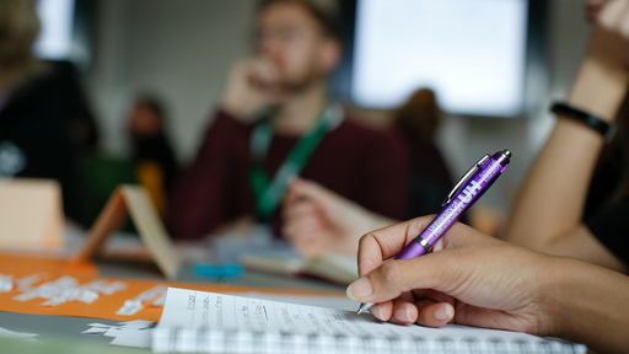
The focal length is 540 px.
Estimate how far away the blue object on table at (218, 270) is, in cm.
75.5
